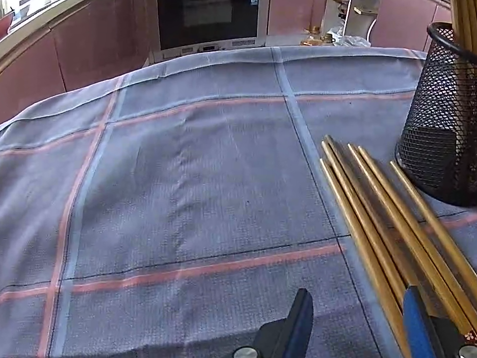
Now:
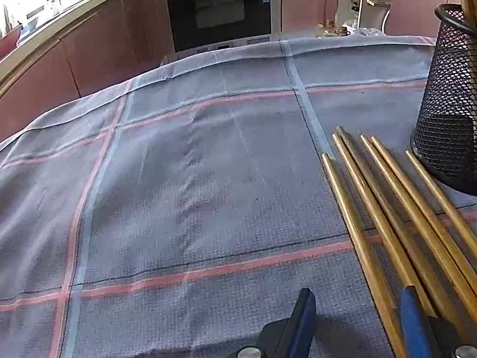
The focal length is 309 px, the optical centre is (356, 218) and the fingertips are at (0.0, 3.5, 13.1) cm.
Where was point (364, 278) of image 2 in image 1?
[351, 280]
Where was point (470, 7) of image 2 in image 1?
[460, 27]
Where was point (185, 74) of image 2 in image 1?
[177, 74]
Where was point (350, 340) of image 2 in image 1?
[337, 338]
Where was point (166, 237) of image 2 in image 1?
[158, 234]
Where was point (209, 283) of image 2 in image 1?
[202, 281]
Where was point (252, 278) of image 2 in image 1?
[244, 277]
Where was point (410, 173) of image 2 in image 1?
[394, 182]
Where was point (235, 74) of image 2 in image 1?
[226, 77]
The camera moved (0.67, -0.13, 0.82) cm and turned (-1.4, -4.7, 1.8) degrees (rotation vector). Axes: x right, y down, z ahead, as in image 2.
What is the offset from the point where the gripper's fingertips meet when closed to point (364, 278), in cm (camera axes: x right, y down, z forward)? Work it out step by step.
Match in image 1: (351, 280)
Lens distortion: small
With the camera's turn undone = (351, 280) rotated by (1.4, 4.7, -1.8) degrees = (378, 272)
Parallax in x = 378 - 364 = 14 px
Pixels from centre = 378 - 356 = 22 px
Depth = (focal length · move right - pixels from centre · move ahead) / parallax = (309 · 0.67 - 22 · 0.82) / 14 = (207.03 - 18.04) / 14 = 188.99 / 14 = 13.5 cm
Right of the camera = (x - centre x) · depth / focal length = (364 - 356) · 13.5 / 309 = 0.3 cm
Down from the camera = (y - centre y) · depth / focal length = (278 - 218) · 13.5 / 309 = 2.6 cm
Offset = (right, down, depth) - fingertips = (0.3, 2.6, 13.5) - (0.0, 3.5, 13.1) = (0.3, -0.9, 0.4) cm
Is that point where the fingertips would close? maybe
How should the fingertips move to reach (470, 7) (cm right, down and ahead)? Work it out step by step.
Match in image 1: (460, 27)
Lens distortion: too large to triangulate
Estimated depth ≈ 14.9 cm
Right of the camera ≈ 7.0 cm
Down from the camera ≈ -13.1 cm
Offset = (right, down, depth) - fingertips = (7.0, -13.1, 14.9) - (0.0, 3.5, 13.1) = (7.0, -16.6, 1.8) cm
Is that point where the fingertips would close? no
